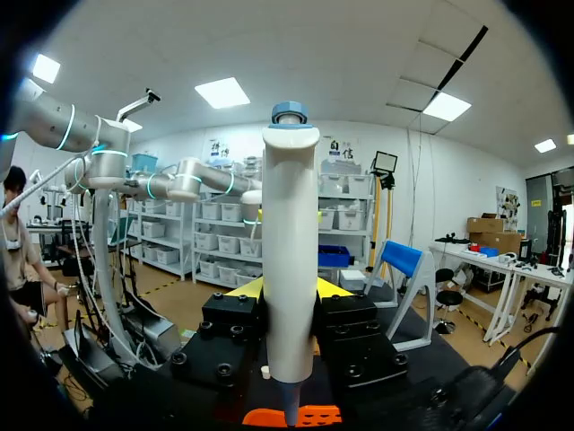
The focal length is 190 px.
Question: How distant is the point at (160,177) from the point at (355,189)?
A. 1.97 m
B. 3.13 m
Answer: A

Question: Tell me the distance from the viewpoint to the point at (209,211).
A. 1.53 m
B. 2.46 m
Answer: B

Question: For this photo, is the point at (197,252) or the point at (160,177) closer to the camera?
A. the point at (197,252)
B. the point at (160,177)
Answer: B

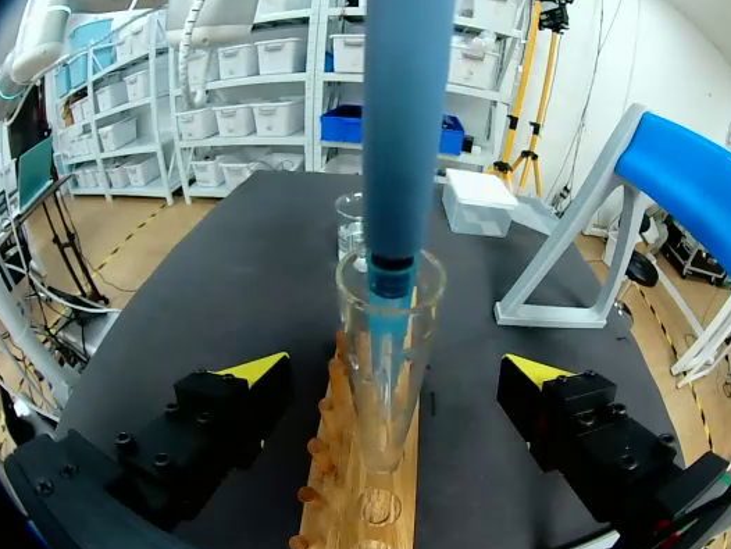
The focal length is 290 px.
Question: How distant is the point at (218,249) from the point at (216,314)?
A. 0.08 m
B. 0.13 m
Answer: B

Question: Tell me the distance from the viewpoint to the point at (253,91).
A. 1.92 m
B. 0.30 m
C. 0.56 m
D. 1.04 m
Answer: A

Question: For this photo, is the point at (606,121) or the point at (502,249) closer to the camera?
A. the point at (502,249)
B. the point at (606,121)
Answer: A

